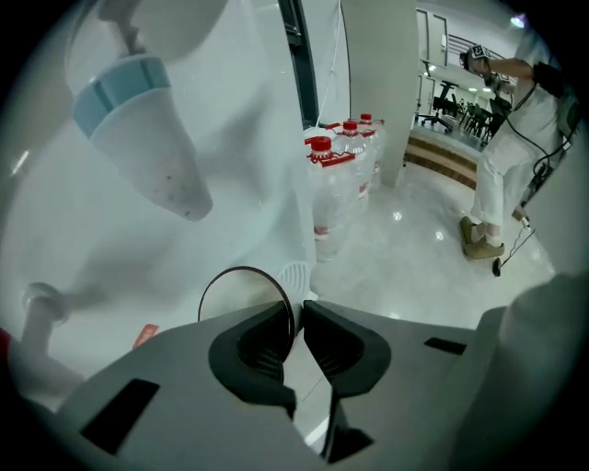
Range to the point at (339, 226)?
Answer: roughly 21.5 inches
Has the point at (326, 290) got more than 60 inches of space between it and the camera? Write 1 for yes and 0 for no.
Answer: 0
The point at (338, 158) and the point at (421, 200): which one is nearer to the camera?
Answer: the point at (338, 158)
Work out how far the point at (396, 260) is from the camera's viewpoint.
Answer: roughly 25.5 inches
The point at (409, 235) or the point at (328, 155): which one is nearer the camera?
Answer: the point at (328, 155)
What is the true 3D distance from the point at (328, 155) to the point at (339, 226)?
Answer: roughly 10.7 inches
